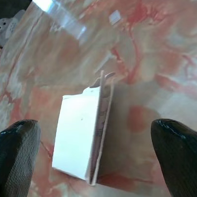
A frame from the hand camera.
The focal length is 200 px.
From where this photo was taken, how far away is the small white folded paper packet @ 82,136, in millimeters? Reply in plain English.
In this image, the depth of the small white folded paper packet @ 82,136 is roughly 190 mm.
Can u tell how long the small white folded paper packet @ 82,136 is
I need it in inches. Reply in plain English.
The estimated length of the small white folded paper packet @ 82,136 is 3.7 in.
